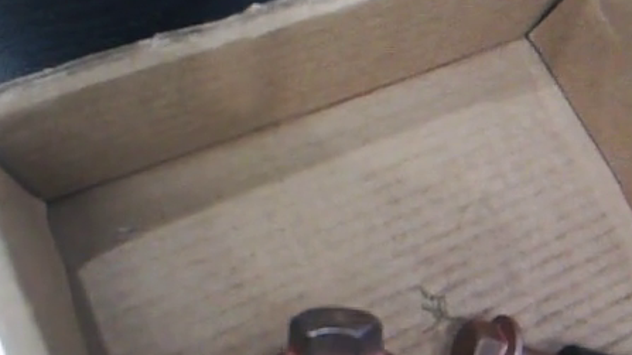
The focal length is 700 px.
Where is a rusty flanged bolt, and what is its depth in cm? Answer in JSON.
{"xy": [335, 342], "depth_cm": 10.8}
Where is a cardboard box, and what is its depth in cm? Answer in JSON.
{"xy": [508, 125], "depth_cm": 19.0}
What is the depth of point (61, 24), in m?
0.170
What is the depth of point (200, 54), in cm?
13.4
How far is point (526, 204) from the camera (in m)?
0.184
